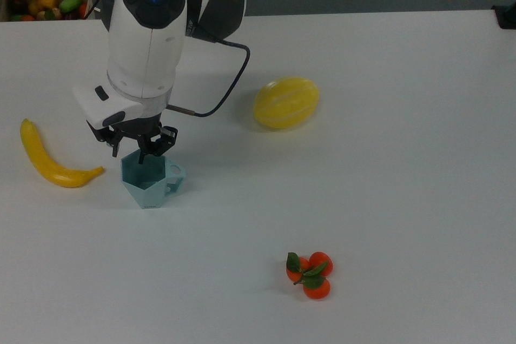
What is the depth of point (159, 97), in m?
0.62
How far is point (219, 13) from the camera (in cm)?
60.3
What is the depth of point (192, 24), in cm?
61.3
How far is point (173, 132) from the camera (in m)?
0.76
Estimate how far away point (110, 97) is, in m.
0.62
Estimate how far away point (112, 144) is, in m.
0.78
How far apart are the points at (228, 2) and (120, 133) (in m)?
0.26
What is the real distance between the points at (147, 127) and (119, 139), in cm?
8.3
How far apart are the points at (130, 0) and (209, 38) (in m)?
0.16
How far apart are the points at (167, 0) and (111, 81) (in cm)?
14.2
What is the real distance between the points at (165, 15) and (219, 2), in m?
0.11
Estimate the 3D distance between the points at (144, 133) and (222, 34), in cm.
18.1
